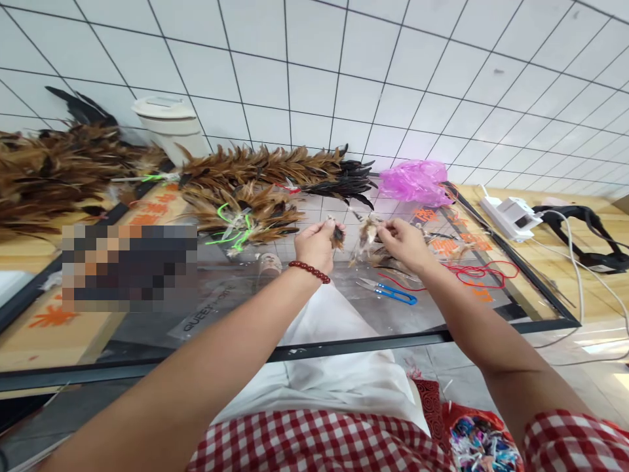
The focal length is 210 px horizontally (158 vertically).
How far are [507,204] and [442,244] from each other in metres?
0.288

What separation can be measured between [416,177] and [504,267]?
339 mm

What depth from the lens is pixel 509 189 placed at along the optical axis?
0.685 m

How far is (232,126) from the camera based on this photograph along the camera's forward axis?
566 mm

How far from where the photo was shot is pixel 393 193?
0.529m

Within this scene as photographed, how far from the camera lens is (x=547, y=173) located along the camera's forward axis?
59.8cm

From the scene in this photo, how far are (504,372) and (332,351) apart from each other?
20.8cm

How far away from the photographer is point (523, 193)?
0.687 m

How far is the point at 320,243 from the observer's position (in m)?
0.304

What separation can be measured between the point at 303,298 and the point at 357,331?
0.221 metres

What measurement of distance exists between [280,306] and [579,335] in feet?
6.318

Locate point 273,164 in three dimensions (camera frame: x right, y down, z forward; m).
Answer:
(-0.088, -0.211, 0.497)

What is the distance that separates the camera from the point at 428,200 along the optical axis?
1.709 ft

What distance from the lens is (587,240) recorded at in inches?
18.45

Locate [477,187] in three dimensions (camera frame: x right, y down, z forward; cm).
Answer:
(60.0, -24.0, 66.5)

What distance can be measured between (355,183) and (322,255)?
289 millimetres

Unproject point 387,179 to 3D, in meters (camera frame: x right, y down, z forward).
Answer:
(0.190, -0.196, 0.517)

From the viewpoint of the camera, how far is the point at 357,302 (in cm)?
110.4
